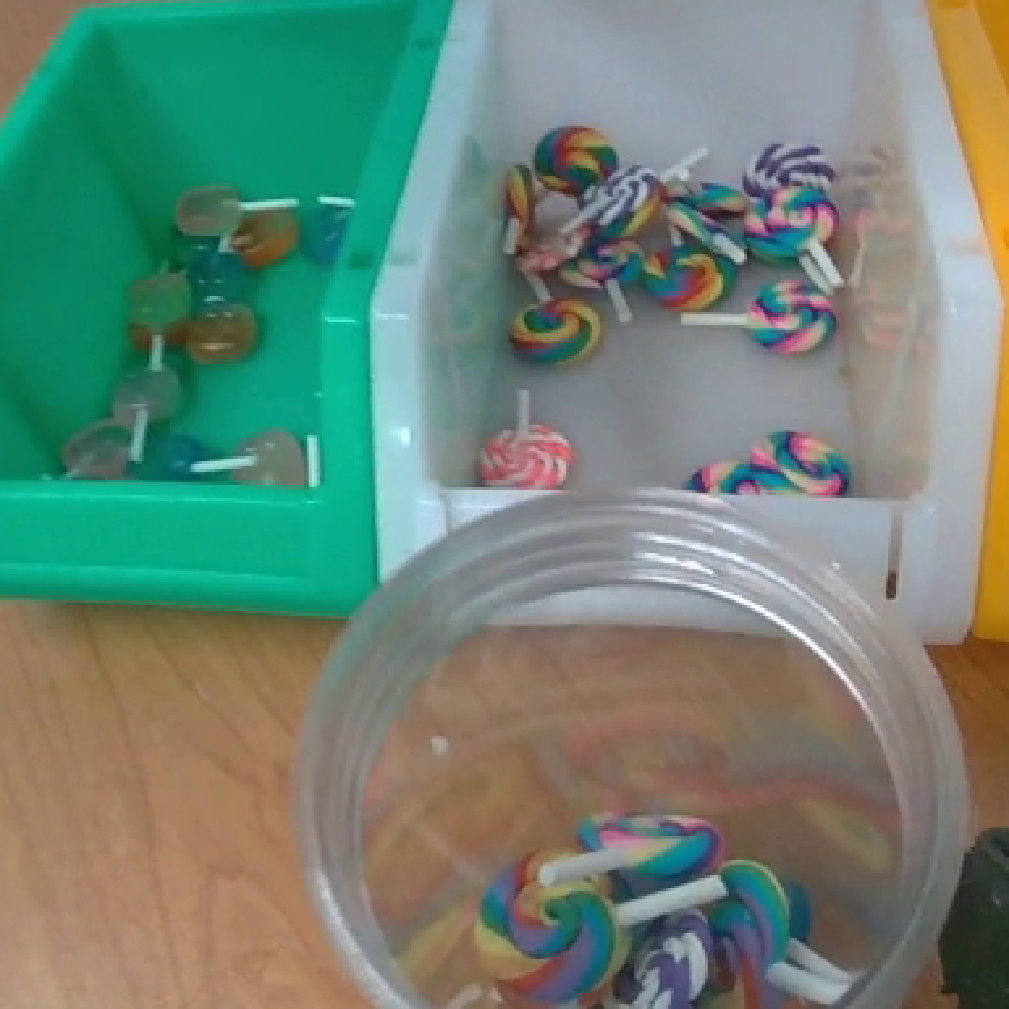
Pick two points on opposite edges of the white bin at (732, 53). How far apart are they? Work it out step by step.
Physical span: about 12.0 cm
Opposite edges: (393, 242), (1000, 301)
Apparent span = sqrt((1000 - 393)^2 + (301 - 242)^2) = 610 px
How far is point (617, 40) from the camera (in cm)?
28.8
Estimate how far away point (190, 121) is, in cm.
32.6
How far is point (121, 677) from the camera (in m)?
0.258
